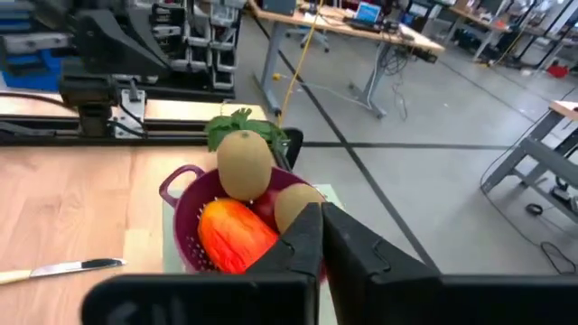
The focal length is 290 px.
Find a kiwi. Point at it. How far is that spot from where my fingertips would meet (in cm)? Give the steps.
Where the fingertips would meet: at (318, 214), depth ~ 10.9 cm
Kiwi: at (300, 194), depth ~ 26.4 cm
Forward = object depth - fingertip depth = 26.4 - 10.9 = 15.5 cm
Right of the fingertips ~ -0.1 cm
Down from the fingertips ~ 0.8 cm
Total distance = sqrt(forward**2 + right**2 + down**2) = sqrt(15.5**2 + (-0.1)**2 + 0.8**2) = 15.5 cm
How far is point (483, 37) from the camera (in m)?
5.662
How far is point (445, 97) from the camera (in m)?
4.030
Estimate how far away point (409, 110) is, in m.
3.377
